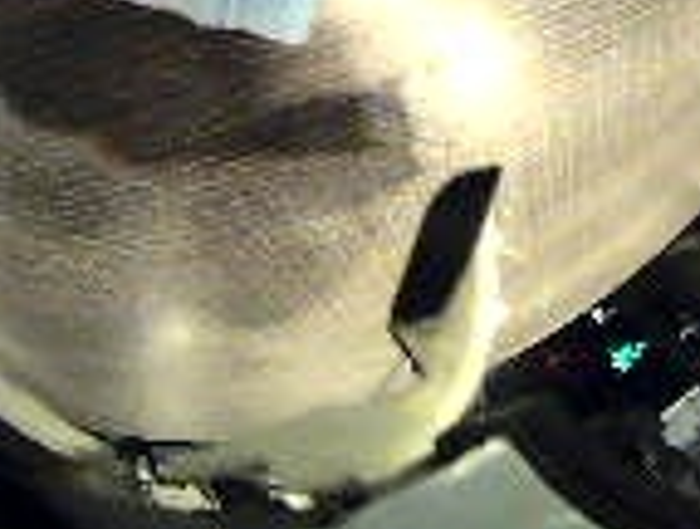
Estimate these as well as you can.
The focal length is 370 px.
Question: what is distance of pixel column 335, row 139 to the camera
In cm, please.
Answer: Around 8.1 centimeters.

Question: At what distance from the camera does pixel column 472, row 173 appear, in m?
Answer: Around 0.096 meters.

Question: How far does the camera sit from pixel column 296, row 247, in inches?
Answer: Around 4.1 inches.

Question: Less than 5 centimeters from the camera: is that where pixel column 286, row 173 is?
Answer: No.

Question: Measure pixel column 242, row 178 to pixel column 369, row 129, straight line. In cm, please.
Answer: Around 3.0 centimeters.

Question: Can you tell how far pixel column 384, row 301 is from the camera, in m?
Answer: Around 0.132 meters.

